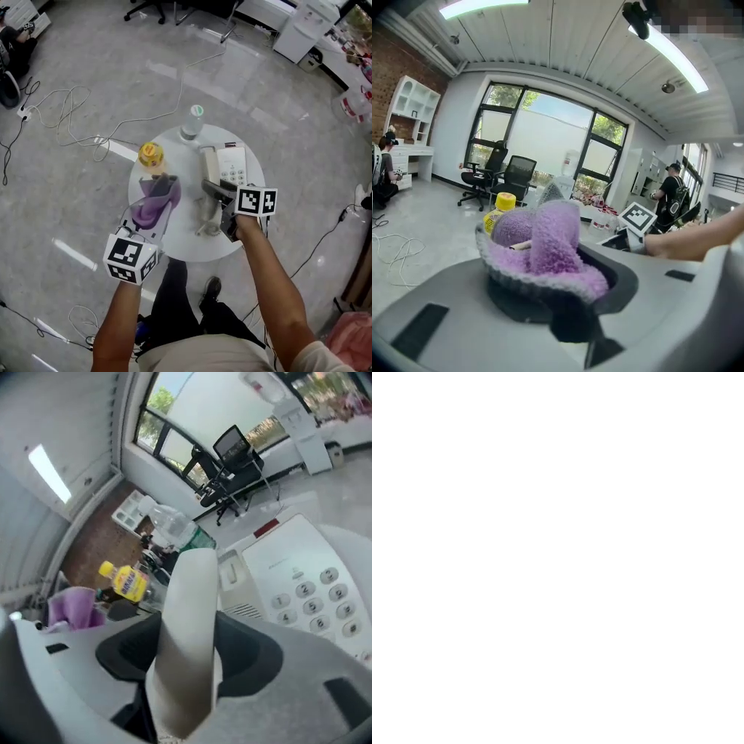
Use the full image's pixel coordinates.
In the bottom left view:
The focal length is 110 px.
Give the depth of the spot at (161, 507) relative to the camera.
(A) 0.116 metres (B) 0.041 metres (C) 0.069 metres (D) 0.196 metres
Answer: D
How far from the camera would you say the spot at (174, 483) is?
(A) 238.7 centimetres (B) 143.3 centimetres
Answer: A
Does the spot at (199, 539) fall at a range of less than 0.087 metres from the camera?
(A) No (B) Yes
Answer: A
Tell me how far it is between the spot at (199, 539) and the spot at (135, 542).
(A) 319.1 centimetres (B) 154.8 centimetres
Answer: A
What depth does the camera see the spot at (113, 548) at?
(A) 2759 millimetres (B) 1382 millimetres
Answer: A
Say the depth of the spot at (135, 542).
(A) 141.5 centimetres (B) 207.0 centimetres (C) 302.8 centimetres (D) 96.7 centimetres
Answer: C
